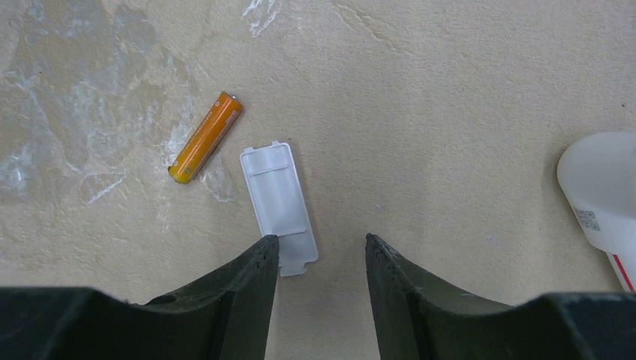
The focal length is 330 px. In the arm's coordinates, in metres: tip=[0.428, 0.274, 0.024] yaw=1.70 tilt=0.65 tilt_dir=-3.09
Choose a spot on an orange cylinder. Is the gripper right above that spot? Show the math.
Orange cylinder: pixel (204, 142)
Spot straight below the gripper: (319, 237)
Error right in the picture ≈ -0.050 m
Error up in the picture ≈ 0.045 m
Picture right, in the arm's axes = (cos(yaw), sin(yaw)) = (cos(1.70), sin(1.70)) = (-0.129, 0.992)
Picture up, in the arm's axes = (-sin(yaw), cos(yaw)) = (-0.992, -0.129)
Move = error right × picture right + error up × picture up = -0.050 × (-0.129, 0.992) + 0.045 × (-0.992, -0.129) = (-0.038, -0.055) m
Goal = tip + move = (0.428, 0.274) + (-0.038, -0.055) = (0.390, 0.219) m
Length of the move = √((-0.038)² + (-0.055)²) = 0.067 m
Lined up (within 0.02 m)? 0.067 ≥ 0.02, so no
